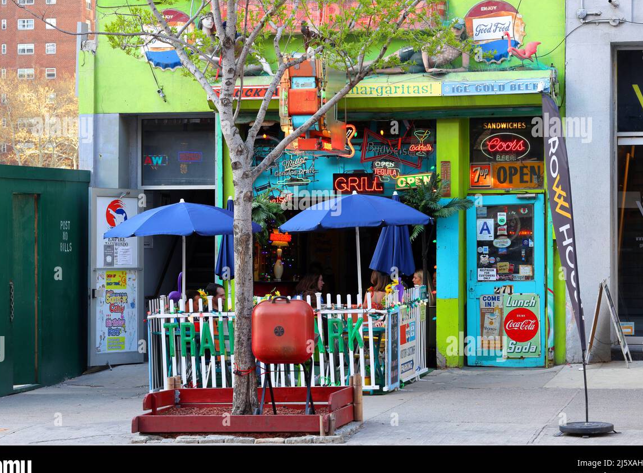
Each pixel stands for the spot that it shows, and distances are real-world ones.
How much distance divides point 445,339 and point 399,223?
8.96 feet

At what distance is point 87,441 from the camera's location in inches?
362

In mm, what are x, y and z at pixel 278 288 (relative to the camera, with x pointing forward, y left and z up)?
(15565, 707, -864)

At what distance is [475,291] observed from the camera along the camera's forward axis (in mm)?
14325

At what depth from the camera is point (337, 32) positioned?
1158cm

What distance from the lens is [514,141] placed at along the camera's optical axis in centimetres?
1424

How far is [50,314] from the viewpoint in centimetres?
1400

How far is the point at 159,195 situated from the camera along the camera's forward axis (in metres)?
16.4

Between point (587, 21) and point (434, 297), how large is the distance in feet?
15.4

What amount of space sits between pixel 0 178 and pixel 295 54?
4868 mm

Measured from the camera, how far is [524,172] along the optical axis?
14.2 m

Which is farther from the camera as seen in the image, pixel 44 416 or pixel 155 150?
pixel 155 150

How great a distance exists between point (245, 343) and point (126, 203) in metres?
6.59

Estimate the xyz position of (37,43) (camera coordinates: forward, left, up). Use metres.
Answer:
(76.28, 23.18, 15.76)

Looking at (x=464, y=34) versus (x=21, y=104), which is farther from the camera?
(x=21, y=104)

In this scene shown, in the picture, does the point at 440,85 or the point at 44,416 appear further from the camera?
the point at 440,85

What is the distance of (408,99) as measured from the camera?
13871mm

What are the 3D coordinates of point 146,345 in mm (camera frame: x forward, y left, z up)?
(15550, 2910, -1813)

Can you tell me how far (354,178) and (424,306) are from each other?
92.5 inches

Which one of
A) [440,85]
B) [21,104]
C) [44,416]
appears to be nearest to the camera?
[44,416]

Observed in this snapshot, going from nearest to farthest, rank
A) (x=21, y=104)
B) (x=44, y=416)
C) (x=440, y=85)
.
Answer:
(x=44, y=416) → (x=440, y=85) → (x=21, y=104)

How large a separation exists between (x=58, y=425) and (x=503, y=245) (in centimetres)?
713
